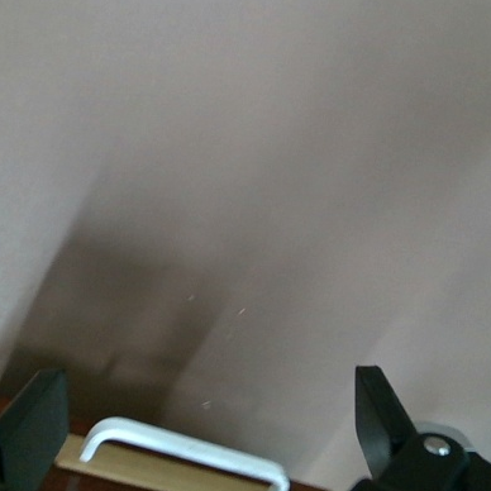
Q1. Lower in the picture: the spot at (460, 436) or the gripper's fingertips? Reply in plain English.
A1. The spot at (460, 436) is lower in the picture.

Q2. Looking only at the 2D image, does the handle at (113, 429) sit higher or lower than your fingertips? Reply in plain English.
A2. The handle at (113, 429) is lower in the 2D image.

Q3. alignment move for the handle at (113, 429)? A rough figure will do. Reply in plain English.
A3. 0.08 metres to the left and 0.12 metres down to line up with the handle.

